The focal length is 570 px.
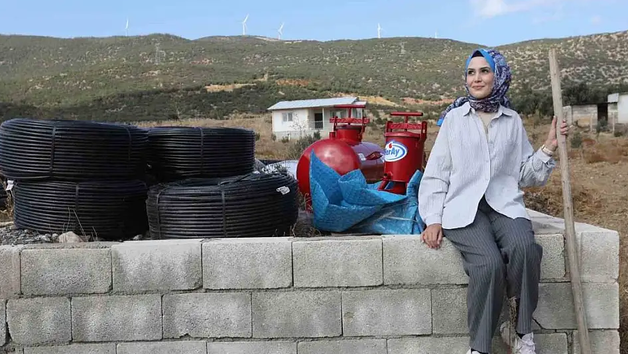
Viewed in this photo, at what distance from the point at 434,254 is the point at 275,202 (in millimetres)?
1203

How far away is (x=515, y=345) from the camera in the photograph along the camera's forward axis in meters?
3.19

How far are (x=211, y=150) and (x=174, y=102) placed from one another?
43303mm

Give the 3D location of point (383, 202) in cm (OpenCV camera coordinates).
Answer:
(45, 16, 370)

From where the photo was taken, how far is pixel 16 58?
239 feet

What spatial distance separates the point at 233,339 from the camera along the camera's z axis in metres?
3.39

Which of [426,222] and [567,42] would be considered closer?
[426,222]

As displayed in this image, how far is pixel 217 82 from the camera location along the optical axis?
55546mm

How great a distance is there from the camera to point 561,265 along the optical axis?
3265 mm

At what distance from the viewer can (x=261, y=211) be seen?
12.6 feet

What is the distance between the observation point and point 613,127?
2578cm

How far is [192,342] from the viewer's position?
3389 millimetres

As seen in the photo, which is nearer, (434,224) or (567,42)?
(434,224)

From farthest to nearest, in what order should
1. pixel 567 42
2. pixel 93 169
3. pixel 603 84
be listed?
pixel 567 42, pixel 603 84, pixel 93 169

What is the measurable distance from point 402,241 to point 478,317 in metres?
0.58

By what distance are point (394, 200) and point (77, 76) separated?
2429 inches

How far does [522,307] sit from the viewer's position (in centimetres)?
306

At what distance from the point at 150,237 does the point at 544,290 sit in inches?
105

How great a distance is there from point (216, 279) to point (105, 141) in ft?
4.52

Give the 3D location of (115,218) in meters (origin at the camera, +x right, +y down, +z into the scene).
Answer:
(-1.40, 0.29, 4.05)

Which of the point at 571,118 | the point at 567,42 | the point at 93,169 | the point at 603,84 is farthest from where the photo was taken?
the point at 567,42

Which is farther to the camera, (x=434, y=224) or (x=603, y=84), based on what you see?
(x=603, y=84)

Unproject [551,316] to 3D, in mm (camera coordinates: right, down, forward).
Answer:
(1391, 816, 3303)
